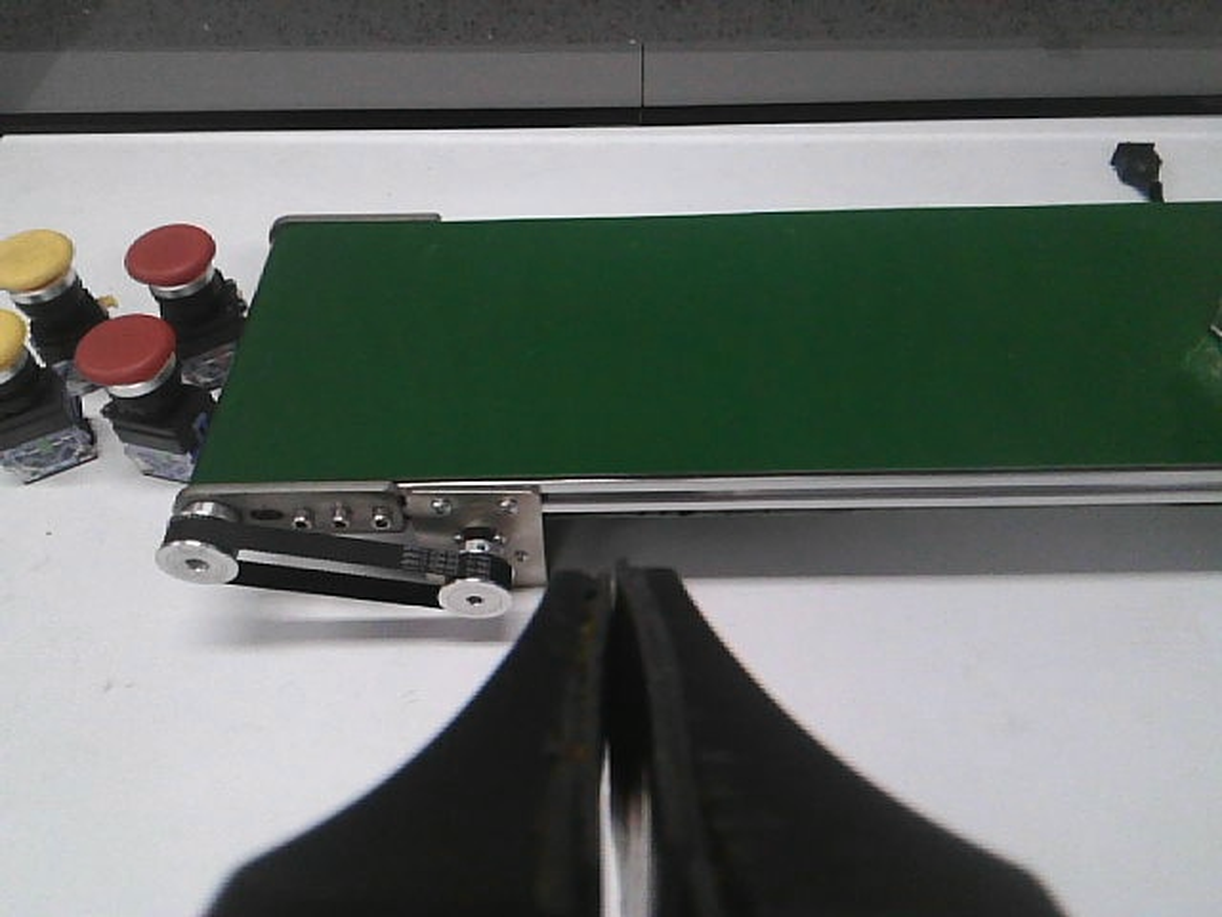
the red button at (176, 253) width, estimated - 1.5 inches
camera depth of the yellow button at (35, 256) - 16.4 inches
